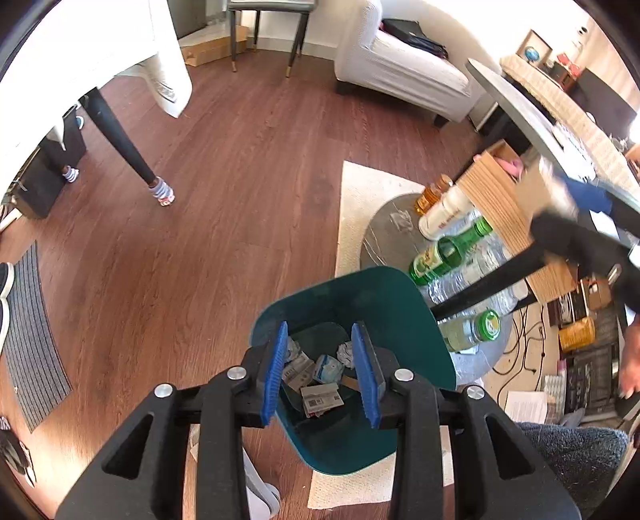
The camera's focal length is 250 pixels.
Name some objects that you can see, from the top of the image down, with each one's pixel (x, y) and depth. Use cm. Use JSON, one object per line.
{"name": "white plastic bottle", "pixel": [454, 205], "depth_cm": 43.3}
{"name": "clear plastic bottle", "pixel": [467, 221], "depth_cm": 44.6}
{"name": "green glass bottle", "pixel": [449, 253], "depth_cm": 39.0}
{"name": "clear plastic bottle", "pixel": [486, 257], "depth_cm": 34.5}
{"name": "clear plastic bottle", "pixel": [503, 302], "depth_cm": 31.2}
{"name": "dark green trash bin", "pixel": [396, 317], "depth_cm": 36.1}

